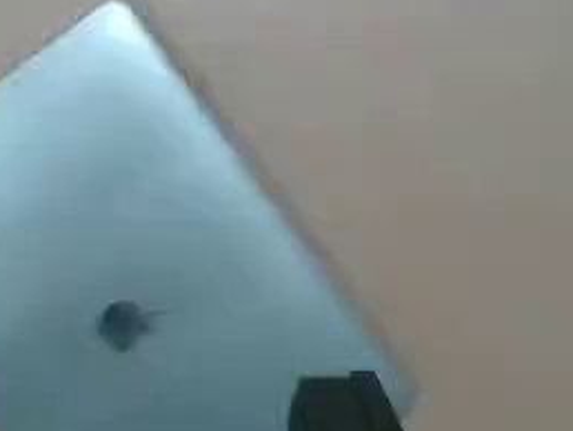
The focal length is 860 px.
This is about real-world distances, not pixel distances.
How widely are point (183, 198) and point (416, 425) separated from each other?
8.08 inches

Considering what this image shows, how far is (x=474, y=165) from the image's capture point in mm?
509

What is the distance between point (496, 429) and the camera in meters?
0.560

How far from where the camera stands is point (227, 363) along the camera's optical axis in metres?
0.518

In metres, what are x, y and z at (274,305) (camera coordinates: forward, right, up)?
(0.512, -0.008, -0.052)

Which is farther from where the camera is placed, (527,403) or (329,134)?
(527,403)

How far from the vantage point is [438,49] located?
486 millimetres

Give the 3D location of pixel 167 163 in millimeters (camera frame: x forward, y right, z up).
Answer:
(477, -67, 30)

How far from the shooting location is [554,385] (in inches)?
21.94

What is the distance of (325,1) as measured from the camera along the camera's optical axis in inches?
18.45

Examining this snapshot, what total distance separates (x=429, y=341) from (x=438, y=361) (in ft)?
0.048

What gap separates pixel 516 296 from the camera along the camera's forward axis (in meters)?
0.537

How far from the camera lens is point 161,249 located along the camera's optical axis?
49.1 centimetres

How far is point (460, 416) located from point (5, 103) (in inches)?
13.07

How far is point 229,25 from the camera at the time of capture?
18.29 inches

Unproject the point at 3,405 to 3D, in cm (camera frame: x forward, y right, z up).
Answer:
(50.6, -16.8, -11.2)

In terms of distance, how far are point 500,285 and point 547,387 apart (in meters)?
0.075

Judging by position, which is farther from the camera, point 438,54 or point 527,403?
point 527,403

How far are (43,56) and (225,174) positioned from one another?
0.395 ft

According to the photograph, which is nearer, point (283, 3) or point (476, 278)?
point (283, 3)

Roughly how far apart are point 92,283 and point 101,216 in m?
0.040
